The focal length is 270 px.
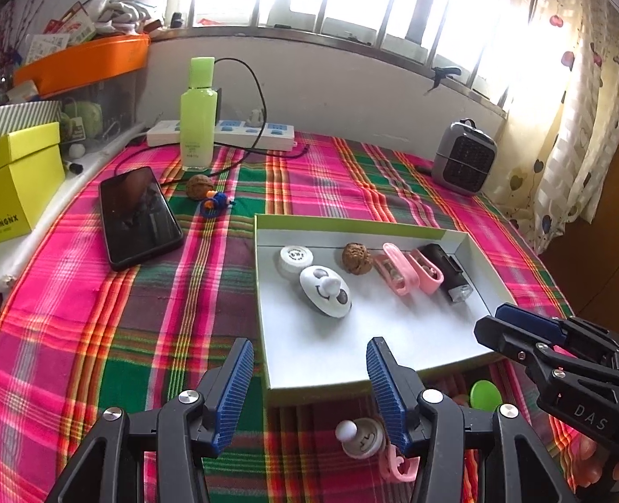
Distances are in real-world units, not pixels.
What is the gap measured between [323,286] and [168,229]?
0.499 ft

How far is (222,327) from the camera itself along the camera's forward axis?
175mm

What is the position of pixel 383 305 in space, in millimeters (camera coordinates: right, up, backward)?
(63, -45, -219)

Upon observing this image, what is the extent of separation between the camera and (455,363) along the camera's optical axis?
5.89 inches

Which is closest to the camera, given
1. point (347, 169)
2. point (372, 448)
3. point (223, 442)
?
point (223, 442)

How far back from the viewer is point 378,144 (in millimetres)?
627

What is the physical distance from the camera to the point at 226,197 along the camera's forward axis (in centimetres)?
26.3

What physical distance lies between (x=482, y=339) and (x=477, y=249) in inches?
6.30

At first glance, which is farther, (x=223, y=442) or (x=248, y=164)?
(x=248, y=164)

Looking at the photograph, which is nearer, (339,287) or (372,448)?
(372,448)

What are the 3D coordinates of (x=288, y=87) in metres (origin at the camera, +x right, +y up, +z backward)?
(-0.045, 0.363, -0.518)

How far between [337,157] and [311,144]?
6.0 cm

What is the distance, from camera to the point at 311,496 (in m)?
0.105

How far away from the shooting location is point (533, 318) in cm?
13.5

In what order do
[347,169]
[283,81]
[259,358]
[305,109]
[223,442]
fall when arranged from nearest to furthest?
[223,442] → [259,358] → [347,169] → [283,81] → [305,109]

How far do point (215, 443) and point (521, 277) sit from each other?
424 millimetres

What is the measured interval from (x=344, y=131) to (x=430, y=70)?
282 millimetres

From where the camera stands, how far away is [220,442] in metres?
0.062

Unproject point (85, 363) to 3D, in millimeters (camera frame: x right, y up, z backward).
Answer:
(-157, -73, -128)

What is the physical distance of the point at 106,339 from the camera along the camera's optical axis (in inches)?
5.77

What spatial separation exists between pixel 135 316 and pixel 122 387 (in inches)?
2.22

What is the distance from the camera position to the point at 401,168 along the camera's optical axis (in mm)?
480

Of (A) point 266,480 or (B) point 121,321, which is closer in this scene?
(A) point 266,480
